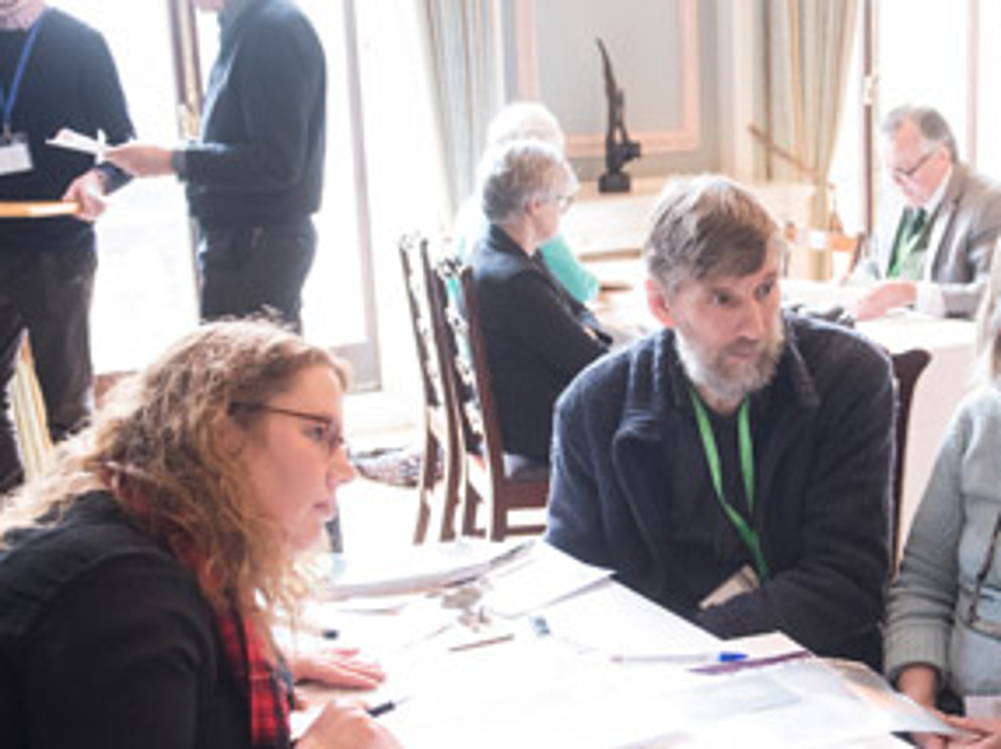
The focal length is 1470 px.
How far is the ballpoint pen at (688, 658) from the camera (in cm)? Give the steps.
Opposite edges: (614, 661), (748, 658)
Physical span across the line of sight ≈ 16.1 cm
Span in the image = √((748 - 614)² + (661 - 658)²) = 134 px
Depth = focal length × physical span / span in the image = 1470 × 16.1 / 134 = 176.6 cm
